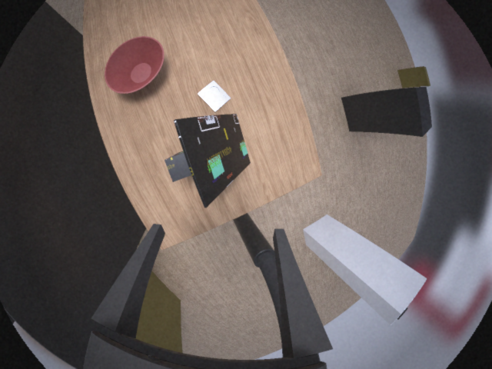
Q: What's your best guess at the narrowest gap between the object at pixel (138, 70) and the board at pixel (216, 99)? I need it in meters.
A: 0.122 m
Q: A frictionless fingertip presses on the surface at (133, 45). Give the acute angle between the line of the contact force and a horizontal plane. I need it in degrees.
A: 32 deg
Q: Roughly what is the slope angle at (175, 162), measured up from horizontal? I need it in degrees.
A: 0 deg
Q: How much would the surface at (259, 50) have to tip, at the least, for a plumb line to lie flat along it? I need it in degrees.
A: 90 deg
